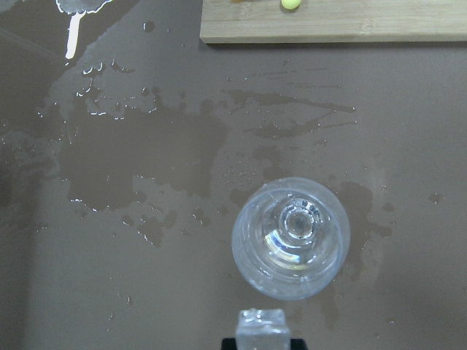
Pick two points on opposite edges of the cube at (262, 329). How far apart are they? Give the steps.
Actual size: about 2.6 cm
Endpoints: (236, 329), (289, 329)
Size in pixels = 289 - 236 = 53 px
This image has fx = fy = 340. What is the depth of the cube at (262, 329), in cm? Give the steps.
Distance = focal length * actual size / size in pixels = 340 * 2.6 / 53 = 16.7 cm
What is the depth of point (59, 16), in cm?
47.7
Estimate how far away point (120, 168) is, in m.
0.440
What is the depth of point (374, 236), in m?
0.357
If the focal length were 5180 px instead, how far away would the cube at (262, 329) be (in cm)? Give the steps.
Distance = focal length * actual size / size in pixels = 5180 * 2.6 / 53 = 254.1 cm
